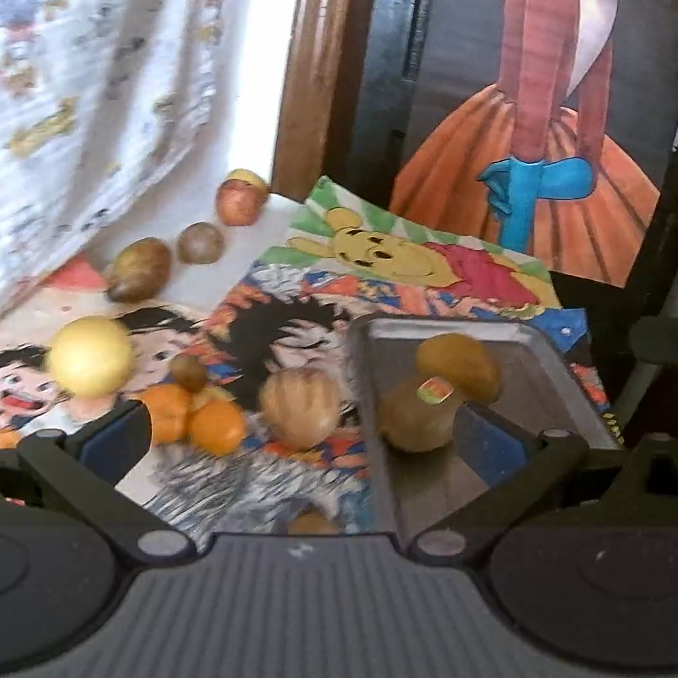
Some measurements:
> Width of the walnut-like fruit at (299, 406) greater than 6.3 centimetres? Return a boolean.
false
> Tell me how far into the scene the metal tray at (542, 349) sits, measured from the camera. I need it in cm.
41.1 centimetres
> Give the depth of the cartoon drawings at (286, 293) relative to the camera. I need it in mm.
476 millimetres
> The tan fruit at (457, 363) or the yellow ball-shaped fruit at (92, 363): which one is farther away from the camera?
the tan fruit
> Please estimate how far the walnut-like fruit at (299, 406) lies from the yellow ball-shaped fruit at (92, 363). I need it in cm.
13.3 centimetres
